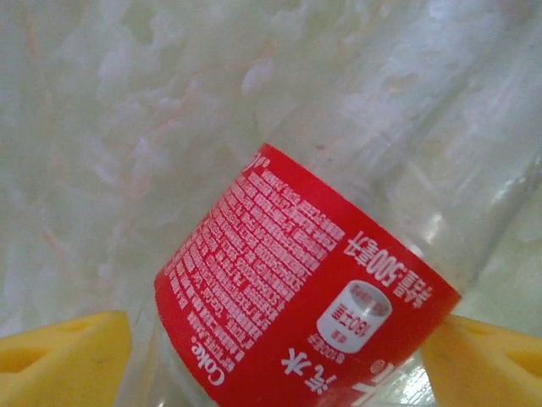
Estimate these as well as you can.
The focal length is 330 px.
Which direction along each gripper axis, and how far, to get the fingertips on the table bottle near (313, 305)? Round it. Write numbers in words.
One centimetre right, two centimetres up and two centimetres back.
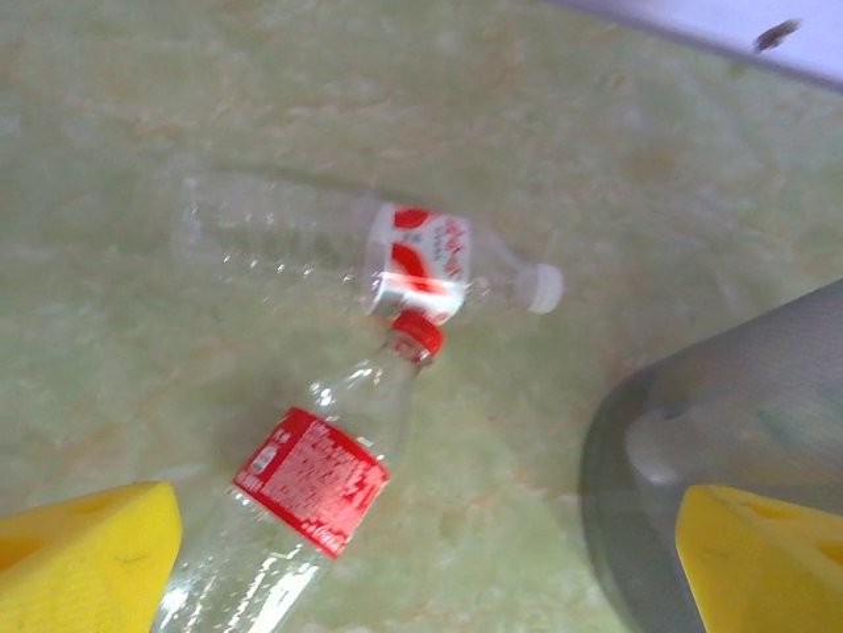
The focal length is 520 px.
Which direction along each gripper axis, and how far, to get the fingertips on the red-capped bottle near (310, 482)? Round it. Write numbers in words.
Five centimetres left, ten centimetres down and nine centimetres forward.
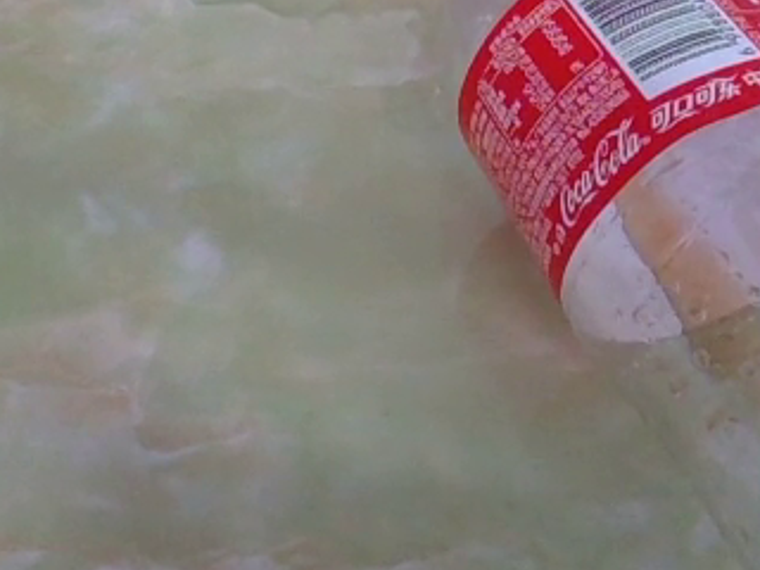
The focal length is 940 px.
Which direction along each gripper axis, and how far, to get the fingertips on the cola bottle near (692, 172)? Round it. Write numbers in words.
Five centimetres right, zero centimetres up and six centimetres forward.
